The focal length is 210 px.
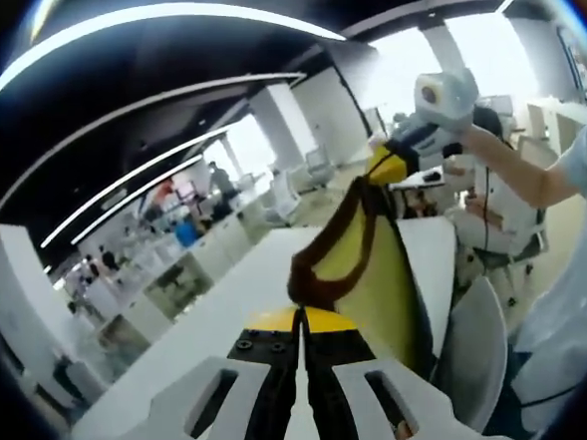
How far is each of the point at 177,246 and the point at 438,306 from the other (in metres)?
2.613

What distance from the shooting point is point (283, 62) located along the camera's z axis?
330.0 centimetres

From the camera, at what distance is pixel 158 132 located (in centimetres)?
332.0

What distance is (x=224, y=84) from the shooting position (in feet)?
9.636

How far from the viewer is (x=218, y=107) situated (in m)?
4.090

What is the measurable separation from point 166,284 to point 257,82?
4.070 metres

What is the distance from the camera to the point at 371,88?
70.8cm

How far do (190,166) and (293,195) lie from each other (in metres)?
7.444

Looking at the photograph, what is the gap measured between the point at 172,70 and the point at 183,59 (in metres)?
0.208

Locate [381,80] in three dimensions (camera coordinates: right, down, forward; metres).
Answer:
(0.413, -0.664, 0.783)

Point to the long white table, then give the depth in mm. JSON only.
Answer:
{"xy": [231, 308], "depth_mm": 912}

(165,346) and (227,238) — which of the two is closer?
(165,346)

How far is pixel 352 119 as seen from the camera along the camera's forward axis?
15.190ft

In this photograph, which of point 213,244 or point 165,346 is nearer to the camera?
point 165,346

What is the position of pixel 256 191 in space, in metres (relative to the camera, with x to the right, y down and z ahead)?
(-0.646, -0.505, 3.645)

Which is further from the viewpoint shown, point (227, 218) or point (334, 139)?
point (334, 139)

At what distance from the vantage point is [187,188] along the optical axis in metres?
5.041

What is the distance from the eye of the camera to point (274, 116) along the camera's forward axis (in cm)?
426.9
